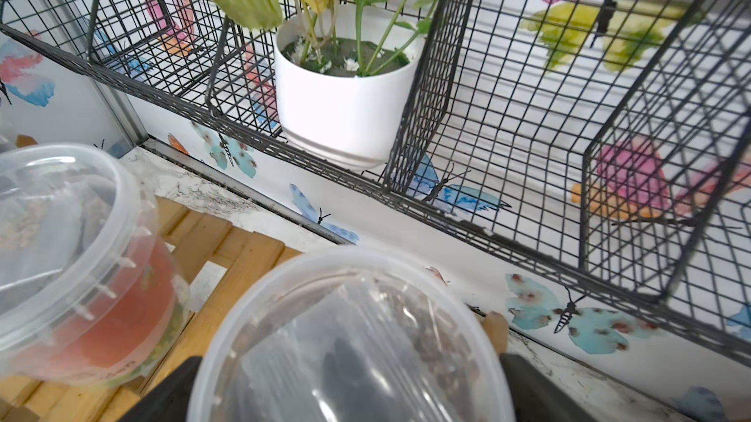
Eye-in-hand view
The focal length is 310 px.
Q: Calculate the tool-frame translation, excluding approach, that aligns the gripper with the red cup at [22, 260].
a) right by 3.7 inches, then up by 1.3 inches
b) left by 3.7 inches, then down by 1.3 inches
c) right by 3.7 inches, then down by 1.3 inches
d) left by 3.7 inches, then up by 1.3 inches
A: d)
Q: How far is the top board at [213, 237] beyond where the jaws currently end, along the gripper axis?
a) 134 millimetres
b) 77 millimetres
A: b)
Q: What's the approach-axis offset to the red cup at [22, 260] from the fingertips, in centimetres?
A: 0.8 centimetres
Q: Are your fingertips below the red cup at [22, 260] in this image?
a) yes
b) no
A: a)
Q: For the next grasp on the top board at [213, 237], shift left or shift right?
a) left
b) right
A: a)
